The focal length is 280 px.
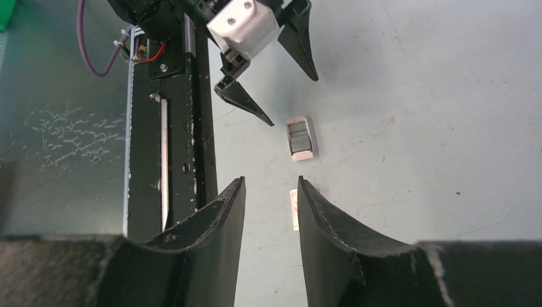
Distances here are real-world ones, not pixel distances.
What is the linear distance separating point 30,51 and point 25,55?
1.5cm

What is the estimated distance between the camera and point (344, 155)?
38.7 centimetres

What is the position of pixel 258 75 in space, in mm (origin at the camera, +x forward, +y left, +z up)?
(457, 25, 130)

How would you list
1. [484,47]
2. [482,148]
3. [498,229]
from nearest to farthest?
[498,229] → [482,148] → [484,47]

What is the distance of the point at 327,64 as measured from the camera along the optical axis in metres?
0.43

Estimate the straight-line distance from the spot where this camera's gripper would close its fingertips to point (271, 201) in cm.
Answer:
24.9

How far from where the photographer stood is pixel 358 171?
377 millimetres

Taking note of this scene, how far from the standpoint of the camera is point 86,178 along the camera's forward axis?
47.6cm

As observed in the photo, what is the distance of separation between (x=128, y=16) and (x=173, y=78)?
0.11m

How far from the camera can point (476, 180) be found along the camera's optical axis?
1.118ft

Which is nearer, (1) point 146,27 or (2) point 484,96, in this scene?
(2) point 484,96

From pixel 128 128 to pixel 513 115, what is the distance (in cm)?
58.2

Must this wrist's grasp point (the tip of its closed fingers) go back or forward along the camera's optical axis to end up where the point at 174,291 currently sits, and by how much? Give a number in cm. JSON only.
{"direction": "back", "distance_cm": 9.8}

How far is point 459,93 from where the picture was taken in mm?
375

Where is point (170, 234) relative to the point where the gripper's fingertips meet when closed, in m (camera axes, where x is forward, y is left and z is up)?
(-0.072, 0.027, -0.006)

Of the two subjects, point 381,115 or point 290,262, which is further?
point 381,115

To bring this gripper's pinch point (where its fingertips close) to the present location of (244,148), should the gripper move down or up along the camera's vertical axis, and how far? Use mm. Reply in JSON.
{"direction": "up", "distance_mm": 25}

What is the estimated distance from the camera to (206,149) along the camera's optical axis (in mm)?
452

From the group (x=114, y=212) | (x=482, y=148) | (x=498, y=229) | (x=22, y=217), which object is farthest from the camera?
(x=22, y=217)

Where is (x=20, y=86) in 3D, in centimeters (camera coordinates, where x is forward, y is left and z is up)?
(58.6, 54.3, 14.4)

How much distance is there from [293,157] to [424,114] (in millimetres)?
191

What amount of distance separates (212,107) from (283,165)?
160mm

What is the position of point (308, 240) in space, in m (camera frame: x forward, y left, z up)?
(0.102, -0.013, -0.032)

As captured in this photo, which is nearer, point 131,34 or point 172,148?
point 172,148

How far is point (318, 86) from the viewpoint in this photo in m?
0.43

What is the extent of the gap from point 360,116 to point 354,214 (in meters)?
0.14

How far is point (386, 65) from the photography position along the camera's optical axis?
16.14 inches
